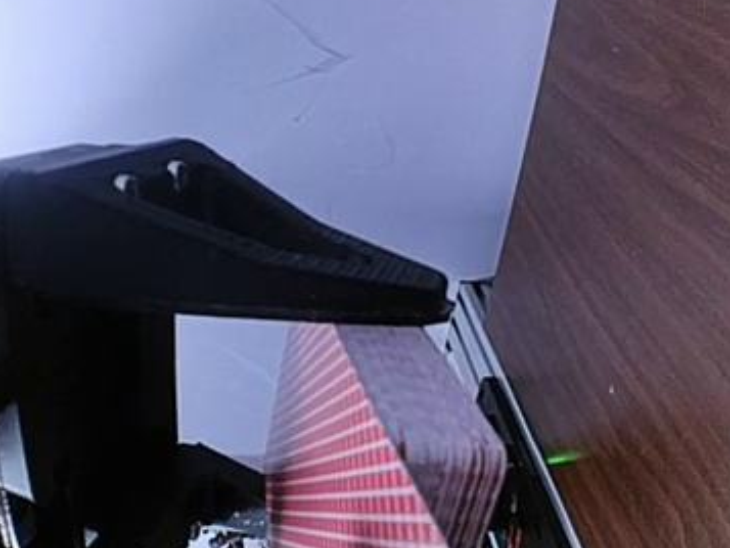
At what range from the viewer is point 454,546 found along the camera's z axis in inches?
3.07

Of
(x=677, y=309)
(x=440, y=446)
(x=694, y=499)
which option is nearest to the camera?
(x=440, y=446)

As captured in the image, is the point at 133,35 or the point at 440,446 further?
the point at 133,35

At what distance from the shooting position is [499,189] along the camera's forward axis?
603 millimetres

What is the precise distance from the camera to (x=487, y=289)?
25.52 inches

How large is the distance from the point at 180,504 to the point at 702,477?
24.5cm

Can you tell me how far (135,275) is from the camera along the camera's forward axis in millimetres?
116

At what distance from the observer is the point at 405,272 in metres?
0.13

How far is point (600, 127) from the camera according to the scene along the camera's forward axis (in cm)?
40.3

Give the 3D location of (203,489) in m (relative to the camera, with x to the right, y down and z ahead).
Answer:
(-0.044, 0.059, 0.181)

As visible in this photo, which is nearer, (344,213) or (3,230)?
(3,230)

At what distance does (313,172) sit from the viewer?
1.902 feet

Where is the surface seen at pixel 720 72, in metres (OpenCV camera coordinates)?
(0.166, -0.092, 0.285)

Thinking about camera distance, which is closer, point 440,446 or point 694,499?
point 440,446

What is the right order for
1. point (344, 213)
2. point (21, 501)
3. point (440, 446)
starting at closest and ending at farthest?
point (440, 446), point (21, 501), point (344, 213)

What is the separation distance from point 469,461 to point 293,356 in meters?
0.08

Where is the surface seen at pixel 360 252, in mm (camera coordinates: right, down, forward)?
(-1, -4, 137)

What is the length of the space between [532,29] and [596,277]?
225mm

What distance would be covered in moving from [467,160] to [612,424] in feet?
0.93

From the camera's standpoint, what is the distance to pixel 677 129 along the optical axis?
1.057 feet

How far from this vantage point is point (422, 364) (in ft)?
0.36

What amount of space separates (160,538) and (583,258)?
1.110 ft
